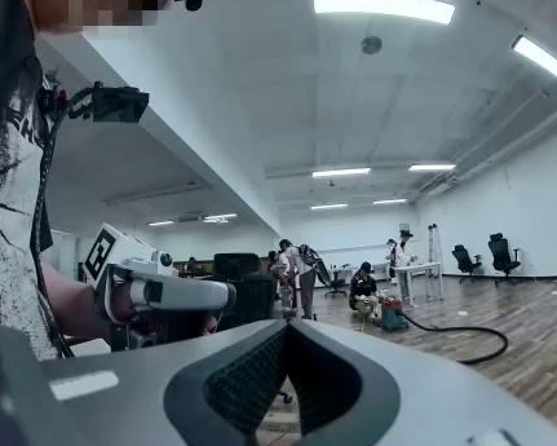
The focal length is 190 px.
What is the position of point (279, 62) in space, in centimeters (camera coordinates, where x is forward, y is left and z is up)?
(233.4, 0.7, 225.2)

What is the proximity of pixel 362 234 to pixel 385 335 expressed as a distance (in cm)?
410.4

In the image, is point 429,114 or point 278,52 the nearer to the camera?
point 278,52

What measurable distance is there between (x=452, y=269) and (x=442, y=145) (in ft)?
12.281

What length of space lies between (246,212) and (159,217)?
13.621 ft

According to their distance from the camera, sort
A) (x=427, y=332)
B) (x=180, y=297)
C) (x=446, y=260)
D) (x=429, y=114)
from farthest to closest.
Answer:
1. (x=446, y=260)
2. (x=429, y=114)
3. (x=427, y=332)
4. (x=180, y=297)

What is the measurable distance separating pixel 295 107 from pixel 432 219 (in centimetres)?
577.2

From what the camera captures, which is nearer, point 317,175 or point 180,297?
point 180,297

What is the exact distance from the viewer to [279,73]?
2507 mm

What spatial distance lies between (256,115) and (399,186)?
508.8cm

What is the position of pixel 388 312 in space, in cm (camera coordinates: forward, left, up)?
(232.2, -149.8, -122.5)

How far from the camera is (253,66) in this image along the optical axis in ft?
7.805

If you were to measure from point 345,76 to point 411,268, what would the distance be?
3536 mm

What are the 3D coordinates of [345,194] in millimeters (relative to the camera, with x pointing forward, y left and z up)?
(5988, -2121, 911)

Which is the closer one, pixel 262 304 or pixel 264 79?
pixel 262 304

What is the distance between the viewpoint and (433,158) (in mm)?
4414

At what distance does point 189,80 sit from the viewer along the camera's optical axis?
1.631m

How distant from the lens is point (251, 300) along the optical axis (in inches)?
48.45

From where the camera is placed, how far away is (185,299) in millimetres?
167

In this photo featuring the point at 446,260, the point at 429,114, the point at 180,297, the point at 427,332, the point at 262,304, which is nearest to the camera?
the point at 180,297

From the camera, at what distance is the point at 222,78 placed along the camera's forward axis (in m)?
2.412

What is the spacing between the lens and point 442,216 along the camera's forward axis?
17.005ft

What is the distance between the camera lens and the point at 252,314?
1239mm
